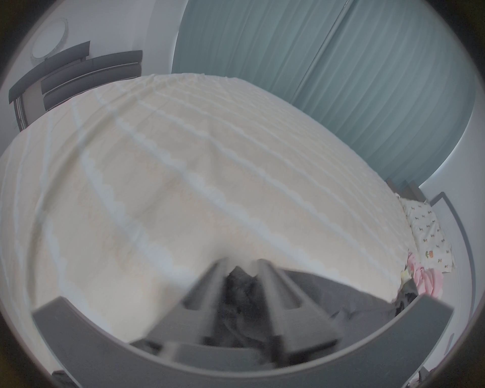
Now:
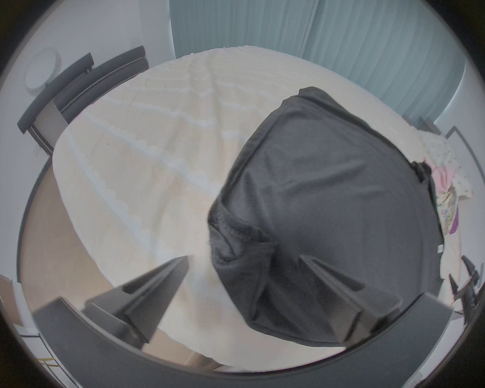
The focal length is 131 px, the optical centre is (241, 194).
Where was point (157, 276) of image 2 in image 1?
on the gripper
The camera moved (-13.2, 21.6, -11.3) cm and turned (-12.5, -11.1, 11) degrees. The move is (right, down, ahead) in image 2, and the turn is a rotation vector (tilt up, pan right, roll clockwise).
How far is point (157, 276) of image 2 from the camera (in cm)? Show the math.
Same point in image 1: it moves with the camera, so can't triangulate
Depth by eye ≈ 6.2 cm
